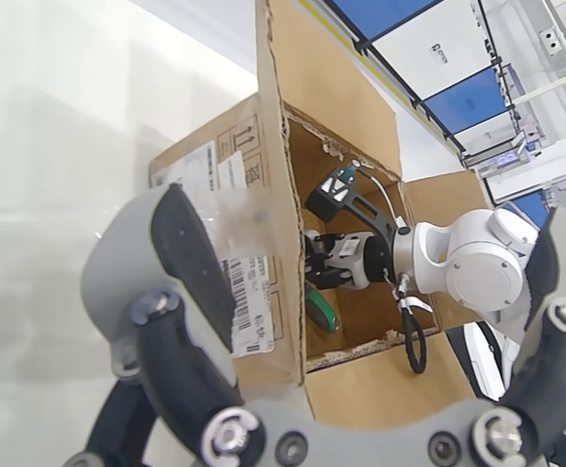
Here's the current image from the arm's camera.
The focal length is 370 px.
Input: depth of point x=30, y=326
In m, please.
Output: 0.304 m
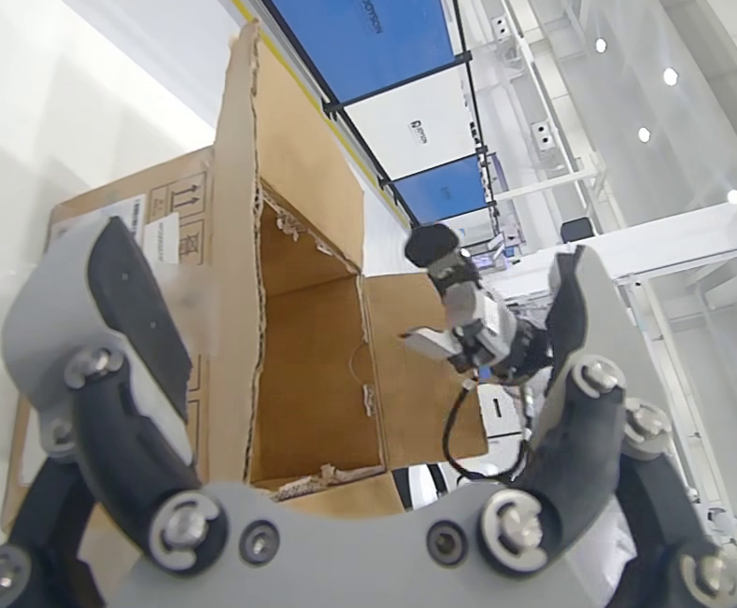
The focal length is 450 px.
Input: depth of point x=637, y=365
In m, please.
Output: 0.091 m
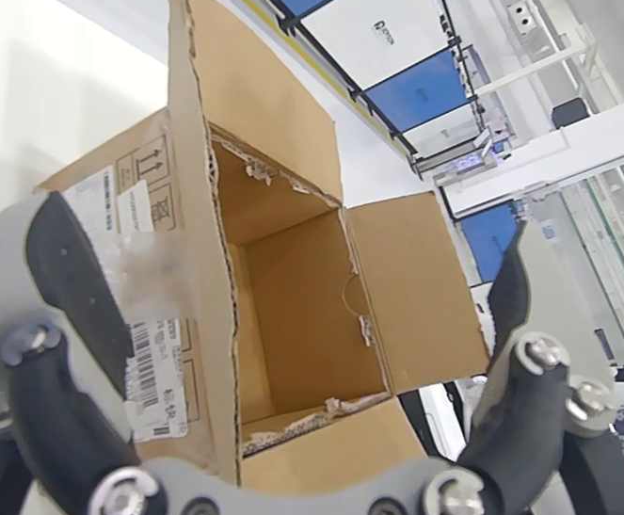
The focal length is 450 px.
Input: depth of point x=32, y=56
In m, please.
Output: 0.397 m
